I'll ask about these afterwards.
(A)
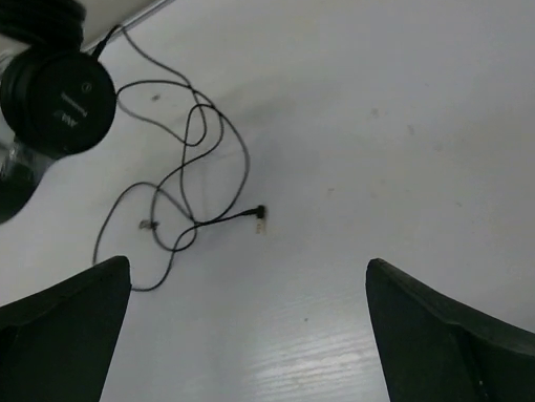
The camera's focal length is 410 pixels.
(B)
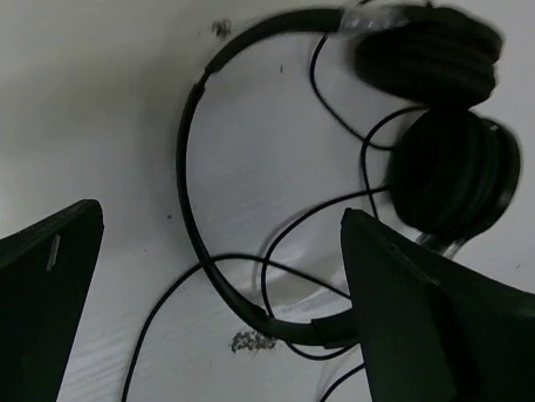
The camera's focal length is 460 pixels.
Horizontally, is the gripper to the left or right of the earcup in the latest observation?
left
